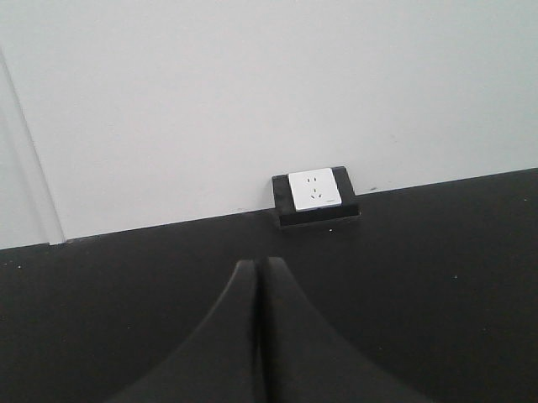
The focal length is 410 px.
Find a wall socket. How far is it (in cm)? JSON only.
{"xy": [314, 189], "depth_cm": 76.8}
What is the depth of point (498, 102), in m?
0.80
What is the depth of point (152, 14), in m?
0.68
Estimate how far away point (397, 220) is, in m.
0.71
